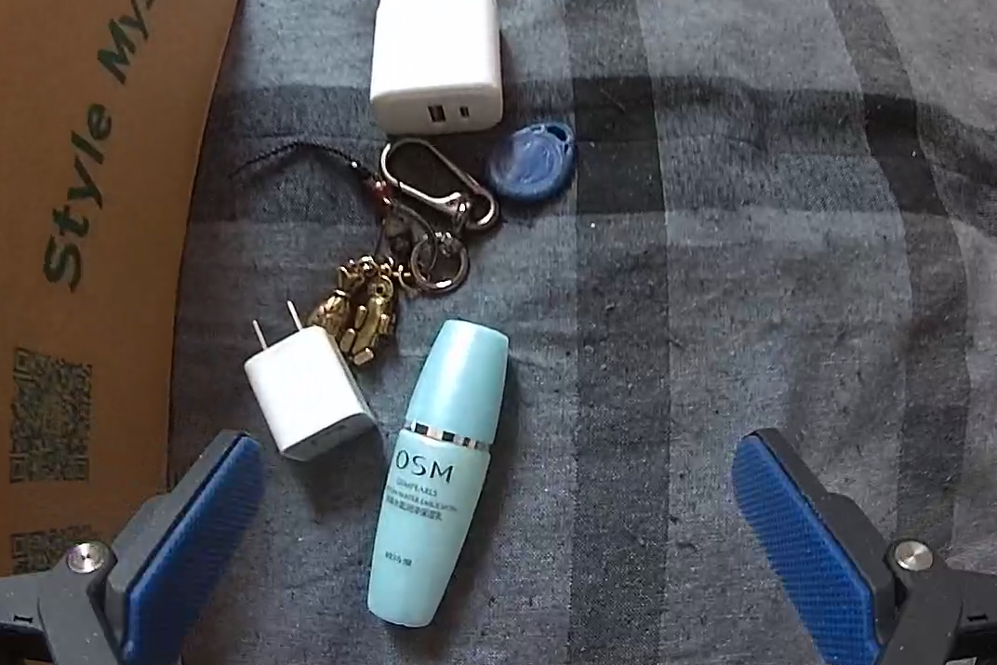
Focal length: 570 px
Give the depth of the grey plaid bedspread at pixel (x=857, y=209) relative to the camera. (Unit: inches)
About 6.7 in.
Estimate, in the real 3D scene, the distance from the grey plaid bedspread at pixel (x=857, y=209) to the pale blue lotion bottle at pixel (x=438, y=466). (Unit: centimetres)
About 15.9 cm.
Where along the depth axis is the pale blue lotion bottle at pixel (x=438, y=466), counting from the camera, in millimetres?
About 142 mm.
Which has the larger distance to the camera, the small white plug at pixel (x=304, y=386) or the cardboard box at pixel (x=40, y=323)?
The small white plug.
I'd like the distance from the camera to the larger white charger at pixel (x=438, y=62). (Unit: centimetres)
About 17.2 cm.
